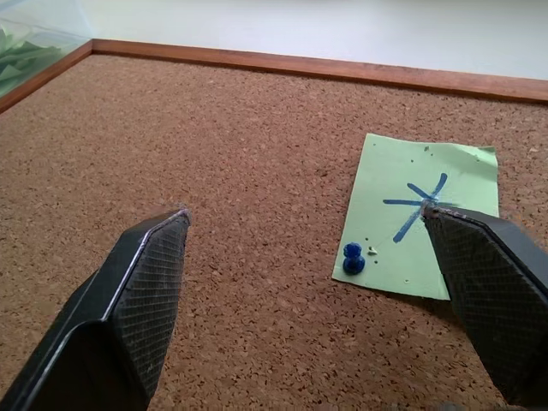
Operator: How far is the spot at pixel (x=245, y=358) from where the picture was taken? Reply in plain English.
Robot: Seen from the camera, the spot at pixel (x=245, y=358) lies at a depth of 4.2 inches.
Operator: Which is farther away in this picture, the blue pushpin near (x=353, y=258) or the spot at pixel (x=201, y=145)? Reply in plain English.
Robot: From the camera's viewpoint, the farther of the blue pushpin near (x=353, y=258) and the spot at pixel (x=201, y=145) is the spot at pixel (x=201, y=145).
Operator: Which is further off, the green note near (x=416, y=216) or the spot at pixel (x=117, y=367)? Reply in plain English.
Robot: Comparing the green note near (x=416, y=216) with the spot at pixel (x=117, y=367), the object at greater depth is the green note near (x=416, y=216).
Operator: How long would a straight line from the green note near (x=416, y=216) to the blue pushpin near (x=353, y=258) be? Reply in plain English.
Robot: The Euclidean distance from the green note near (x=416, y=216) to the blue pushpin near (x=353, y=258) measures 1.4 inches.
